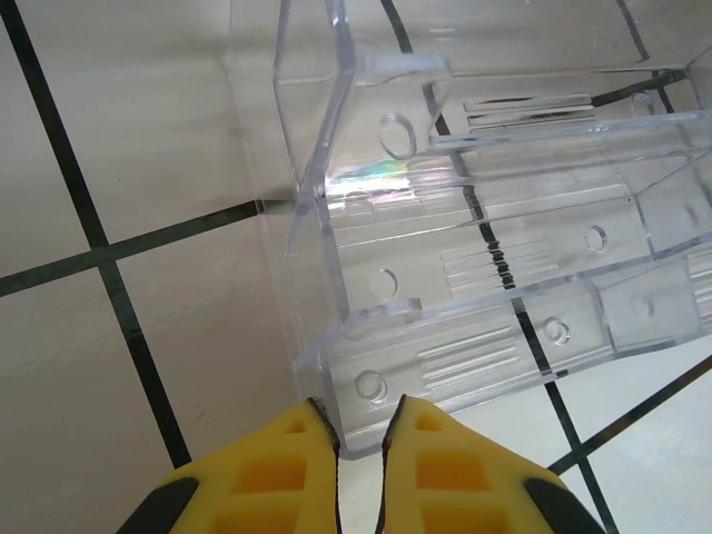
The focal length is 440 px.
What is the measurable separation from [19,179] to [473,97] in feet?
0.413

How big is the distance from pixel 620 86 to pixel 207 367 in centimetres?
17.0

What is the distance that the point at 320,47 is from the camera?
12.4 centimetres

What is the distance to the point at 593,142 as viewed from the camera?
15.0 centimetres

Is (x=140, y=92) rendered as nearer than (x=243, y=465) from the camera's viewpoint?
No

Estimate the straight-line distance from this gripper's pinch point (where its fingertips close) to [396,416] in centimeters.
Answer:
1.3

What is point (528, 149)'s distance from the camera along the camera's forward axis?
142mm

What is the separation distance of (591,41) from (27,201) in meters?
0.186

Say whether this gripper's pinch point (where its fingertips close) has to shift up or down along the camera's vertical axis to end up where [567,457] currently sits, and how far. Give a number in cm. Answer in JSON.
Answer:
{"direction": "down", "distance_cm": 2.2}

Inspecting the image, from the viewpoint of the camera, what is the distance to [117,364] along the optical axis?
9.9cm

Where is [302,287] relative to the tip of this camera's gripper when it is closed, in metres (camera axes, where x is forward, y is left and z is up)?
(0.020, 0.015, 0.030)

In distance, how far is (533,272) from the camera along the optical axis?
13.6 cm

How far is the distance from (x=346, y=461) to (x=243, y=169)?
0.260ft

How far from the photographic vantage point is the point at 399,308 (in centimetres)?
12.0

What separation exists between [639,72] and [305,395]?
0.169 metres

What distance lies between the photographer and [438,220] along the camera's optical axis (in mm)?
128

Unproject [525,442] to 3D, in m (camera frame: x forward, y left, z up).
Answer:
(0.126, -0.049, -0.050)

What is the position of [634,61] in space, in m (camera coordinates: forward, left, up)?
(0.165, -0.106, 0.079)

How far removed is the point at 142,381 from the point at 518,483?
0.266 ft

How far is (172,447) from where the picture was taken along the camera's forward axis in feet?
0.326

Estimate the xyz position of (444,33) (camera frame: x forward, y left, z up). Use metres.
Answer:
(0.141, -0.029, 0.076)

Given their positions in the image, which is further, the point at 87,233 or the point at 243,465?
the point at 87,233

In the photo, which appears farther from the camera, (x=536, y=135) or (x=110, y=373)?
(x=536, y=135)

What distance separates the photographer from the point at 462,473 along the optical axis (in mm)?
71

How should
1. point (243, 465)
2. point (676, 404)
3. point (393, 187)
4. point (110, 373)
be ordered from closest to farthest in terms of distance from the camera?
1. point (243, 465)
2. point (110, 373)
3. point (393, 187)
4. point (676, 404)

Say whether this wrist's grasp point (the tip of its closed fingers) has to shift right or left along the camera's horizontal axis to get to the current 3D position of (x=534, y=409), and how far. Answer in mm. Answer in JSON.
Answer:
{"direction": "right", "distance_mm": 52}

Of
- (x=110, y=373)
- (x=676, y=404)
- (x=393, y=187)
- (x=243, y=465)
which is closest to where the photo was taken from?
(x=243, y=465)
